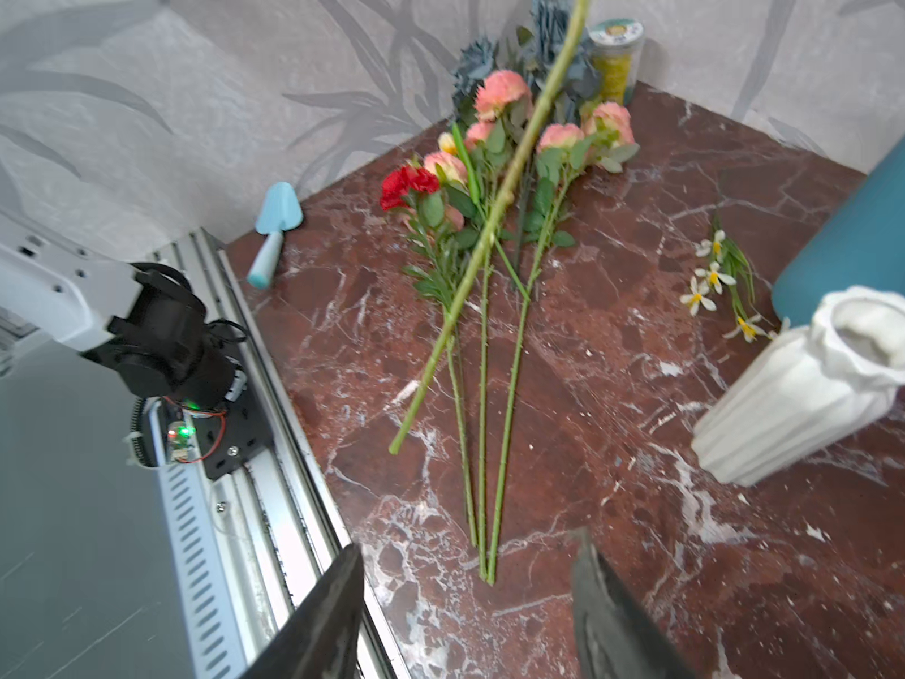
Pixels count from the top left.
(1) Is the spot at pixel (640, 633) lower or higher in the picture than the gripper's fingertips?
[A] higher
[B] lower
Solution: [B] lower
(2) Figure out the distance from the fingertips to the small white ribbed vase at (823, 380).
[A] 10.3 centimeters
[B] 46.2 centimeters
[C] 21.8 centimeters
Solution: [C] 21.8 centimeters
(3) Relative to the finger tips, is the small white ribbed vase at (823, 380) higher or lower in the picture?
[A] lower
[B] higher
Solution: [B] higher
